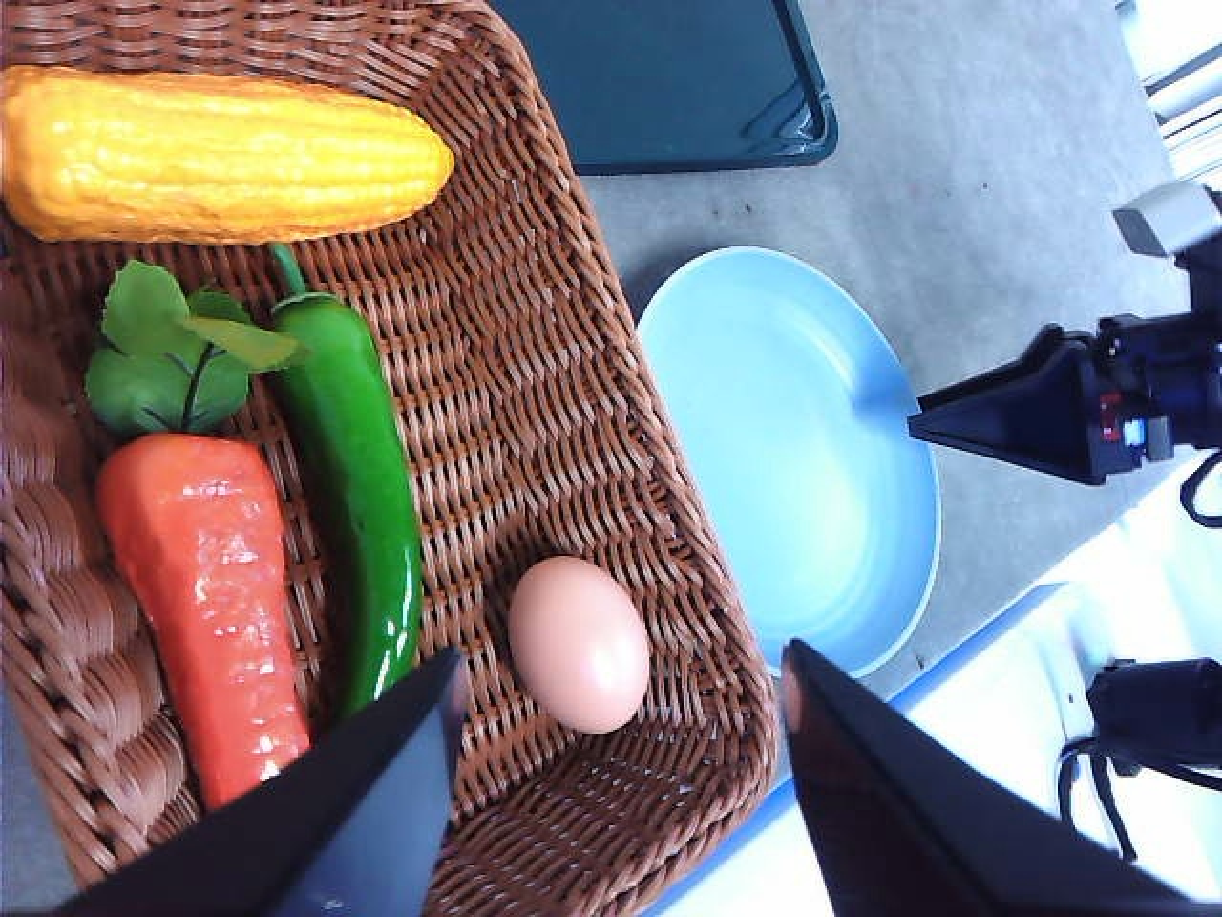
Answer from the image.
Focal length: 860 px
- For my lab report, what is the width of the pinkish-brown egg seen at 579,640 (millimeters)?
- 43 mm
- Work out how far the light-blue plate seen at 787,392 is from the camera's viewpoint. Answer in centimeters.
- 44.1 cm
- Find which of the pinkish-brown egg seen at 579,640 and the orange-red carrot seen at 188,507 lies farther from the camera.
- the pinkish-brown egg
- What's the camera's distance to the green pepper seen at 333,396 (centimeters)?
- 25.5 cm
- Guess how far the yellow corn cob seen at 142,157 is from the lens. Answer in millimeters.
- 223 mm
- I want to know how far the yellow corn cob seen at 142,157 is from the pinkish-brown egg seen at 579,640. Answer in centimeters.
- 18.3 cm
